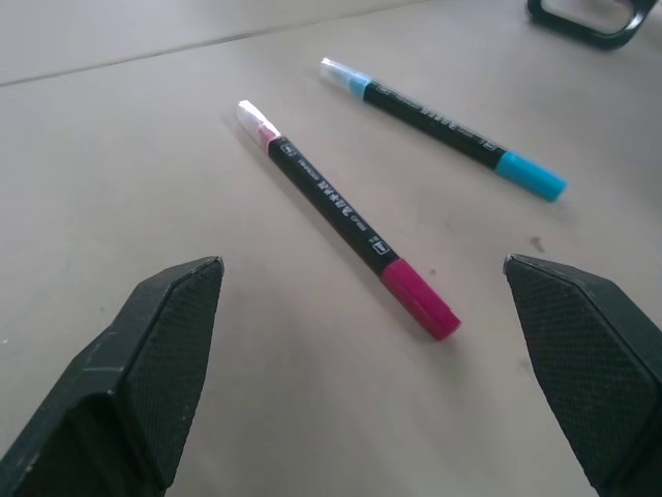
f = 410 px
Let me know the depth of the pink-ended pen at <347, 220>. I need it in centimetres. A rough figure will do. 16 cm.
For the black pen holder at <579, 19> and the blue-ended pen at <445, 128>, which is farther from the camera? The black pen holder.
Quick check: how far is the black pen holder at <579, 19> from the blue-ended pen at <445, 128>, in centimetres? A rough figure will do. 20 cm.
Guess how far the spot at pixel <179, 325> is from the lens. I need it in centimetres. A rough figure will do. 7 cm.
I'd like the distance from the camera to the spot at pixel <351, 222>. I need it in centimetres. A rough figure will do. 15 cm.
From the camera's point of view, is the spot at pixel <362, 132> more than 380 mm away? No.
